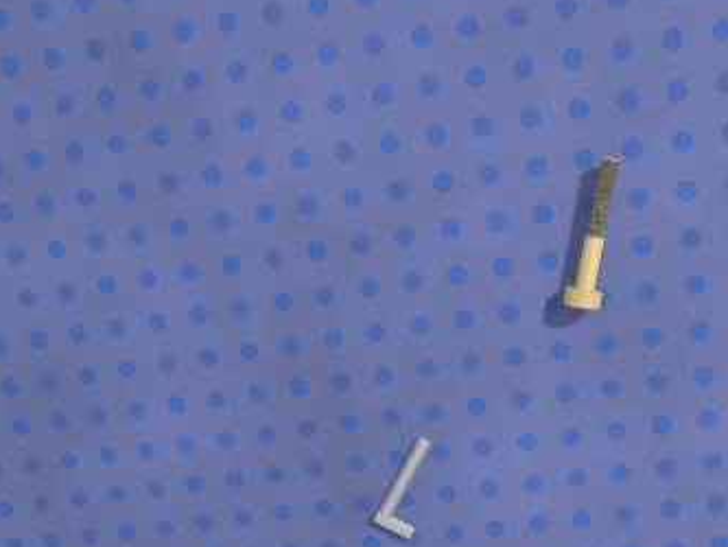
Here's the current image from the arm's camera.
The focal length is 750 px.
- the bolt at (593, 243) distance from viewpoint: 9in
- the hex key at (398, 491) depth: 10in
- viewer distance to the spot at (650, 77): 9in
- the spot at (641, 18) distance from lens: 9in
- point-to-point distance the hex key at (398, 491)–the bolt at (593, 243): 4in
